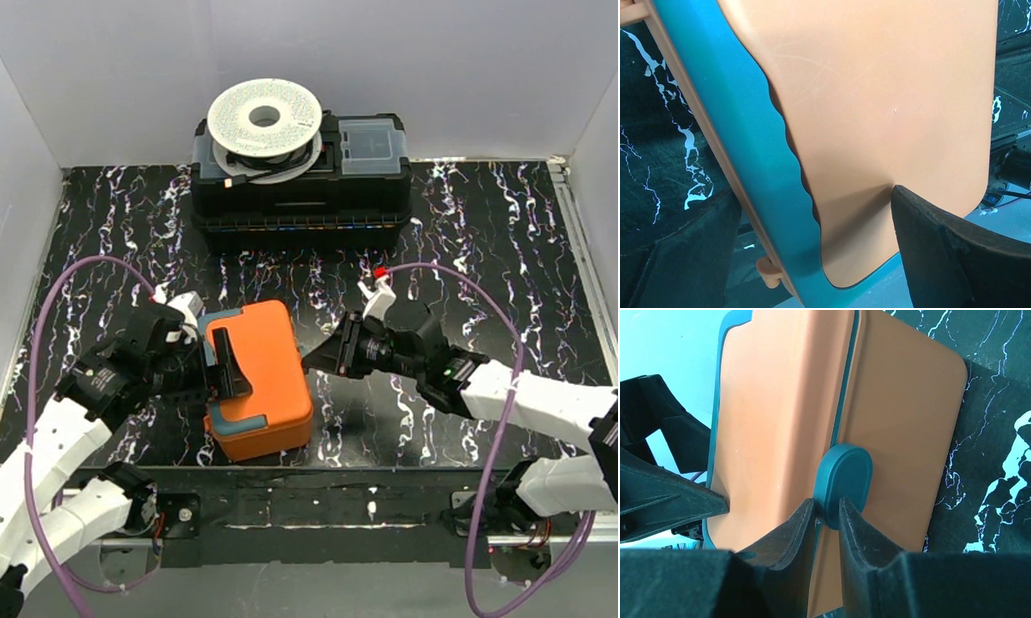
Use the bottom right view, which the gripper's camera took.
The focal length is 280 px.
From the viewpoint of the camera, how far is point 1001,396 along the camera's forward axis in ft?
0.657

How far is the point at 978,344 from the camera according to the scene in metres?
0.214

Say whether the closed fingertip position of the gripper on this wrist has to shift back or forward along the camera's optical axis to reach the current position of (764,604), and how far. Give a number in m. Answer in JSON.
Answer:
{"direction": "back", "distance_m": 0.101}

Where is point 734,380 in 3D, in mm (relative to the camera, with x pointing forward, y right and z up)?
(186, -61, 55)

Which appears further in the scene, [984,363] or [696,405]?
[696,405]

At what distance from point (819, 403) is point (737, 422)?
7.4 centimetres

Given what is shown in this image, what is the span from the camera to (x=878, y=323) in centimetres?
13.9

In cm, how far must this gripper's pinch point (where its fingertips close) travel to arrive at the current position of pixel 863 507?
2.2

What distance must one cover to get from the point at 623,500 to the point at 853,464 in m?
0.173

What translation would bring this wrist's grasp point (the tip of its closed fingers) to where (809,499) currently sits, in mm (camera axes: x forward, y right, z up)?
(-10, -8, 3)

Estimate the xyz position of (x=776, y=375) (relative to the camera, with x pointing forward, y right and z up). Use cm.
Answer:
(13.9, -2.4, 4.4)

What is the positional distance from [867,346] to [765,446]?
74 millimetres

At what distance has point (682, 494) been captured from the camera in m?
0.201

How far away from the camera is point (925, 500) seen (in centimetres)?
21.5

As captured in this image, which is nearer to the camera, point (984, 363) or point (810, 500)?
point (810, 500)

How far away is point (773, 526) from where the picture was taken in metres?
0.148

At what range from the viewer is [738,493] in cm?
18.4

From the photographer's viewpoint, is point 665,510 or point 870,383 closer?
point 870,383

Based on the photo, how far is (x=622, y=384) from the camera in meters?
0.233

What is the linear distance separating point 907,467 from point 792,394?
0.100 metres

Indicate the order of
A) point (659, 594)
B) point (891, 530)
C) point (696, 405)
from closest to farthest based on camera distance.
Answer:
point (659, 594)
point (891, 530)
point (696, 405)

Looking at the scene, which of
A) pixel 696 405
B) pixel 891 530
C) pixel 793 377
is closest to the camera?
pixel 793 377

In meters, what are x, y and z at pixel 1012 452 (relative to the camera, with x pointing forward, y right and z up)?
(0.193, 0.132, 0.008)

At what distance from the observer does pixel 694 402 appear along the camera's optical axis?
634 millimetres

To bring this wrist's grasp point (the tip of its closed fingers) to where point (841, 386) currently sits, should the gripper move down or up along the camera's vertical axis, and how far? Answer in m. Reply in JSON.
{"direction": "up", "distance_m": 0.058}

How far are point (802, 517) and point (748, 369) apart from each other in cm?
10.2

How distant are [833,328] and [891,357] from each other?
4.2 cm
